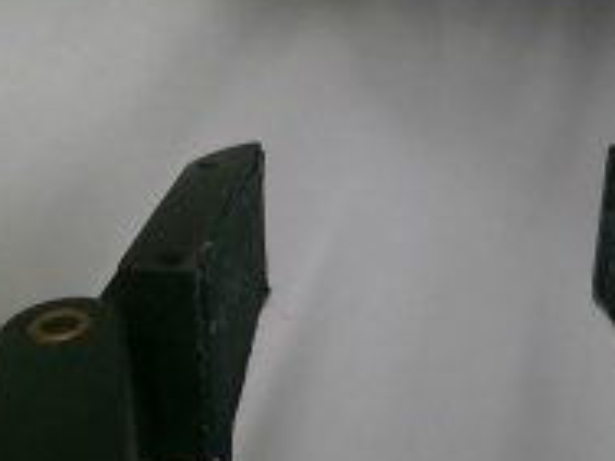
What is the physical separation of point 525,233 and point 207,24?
4.33 inches

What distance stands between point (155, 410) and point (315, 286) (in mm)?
101

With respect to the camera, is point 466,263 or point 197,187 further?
point 466,263

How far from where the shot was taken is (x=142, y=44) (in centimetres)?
20.0

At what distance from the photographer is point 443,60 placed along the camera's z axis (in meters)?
0.220

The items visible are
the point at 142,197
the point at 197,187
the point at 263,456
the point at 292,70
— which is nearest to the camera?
the point at 197,187

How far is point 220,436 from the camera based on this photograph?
84 mm

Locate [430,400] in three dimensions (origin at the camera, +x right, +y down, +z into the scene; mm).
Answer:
(30, 41, 171)

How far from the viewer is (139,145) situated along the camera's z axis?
185 millimetres

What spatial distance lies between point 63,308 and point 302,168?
12.1cm

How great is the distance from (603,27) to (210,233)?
212 millimetres

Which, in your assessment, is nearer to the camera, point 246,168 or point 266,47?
point 246,168

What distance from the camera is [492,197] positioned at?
20.1cm

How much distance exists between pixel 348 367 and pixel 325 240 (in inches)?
1.31

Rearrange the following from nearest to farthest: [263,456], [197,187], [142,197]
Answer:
1. [197,187]
2. [263,456]
3. [142,197]

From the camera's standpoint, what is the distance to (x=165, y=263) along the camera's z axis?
0.251 ft

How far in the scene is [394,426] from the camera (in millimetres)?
166

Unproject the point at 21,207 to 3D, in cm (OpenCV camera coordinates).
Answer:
(-6.7, -0.6, 17.2)

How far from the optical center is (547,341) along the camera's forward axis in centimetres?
18.5

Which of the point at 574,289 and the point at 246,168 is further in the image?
the point at 574,289

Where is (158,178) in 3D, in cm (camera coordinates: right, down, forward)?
(-3.7, -1.3, 18.2)

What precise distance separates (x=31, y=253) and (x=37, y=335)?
10.3cm

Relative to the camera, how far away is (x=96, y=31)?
0.199m
